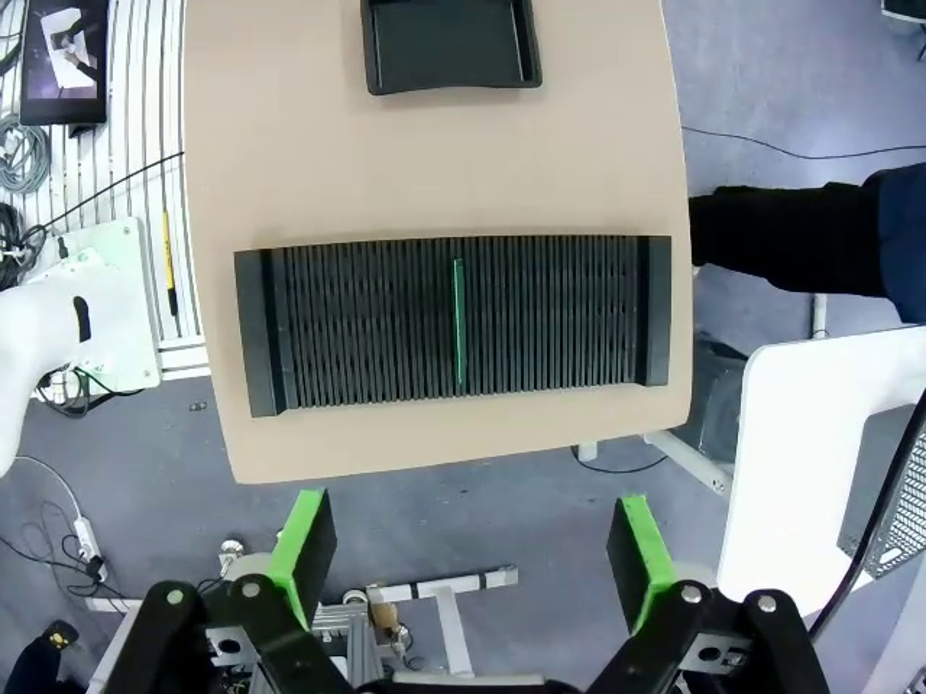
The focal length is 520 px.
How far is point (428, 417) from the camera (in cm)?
59.9
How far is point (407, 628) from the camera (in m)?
1.695
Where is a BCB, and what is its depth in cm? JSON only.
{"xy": [459, 323], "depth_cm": 56.3}
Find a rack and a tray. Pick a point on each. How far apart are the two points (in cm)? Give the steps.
Rack: at (349, 326), depth ≈ 54.7 cm
Tray: at (450, 44), depth ≈ 51.3 cm
Offset across the image ≈ 34.1 cm
Depth offset = 54.7 − 51.3 = 3.4 cm
Distance = √(offset across the image² + depth offset²) = √(34.1² + 3.4²) = 34.3 cm
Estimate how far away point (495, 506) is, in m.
1.631
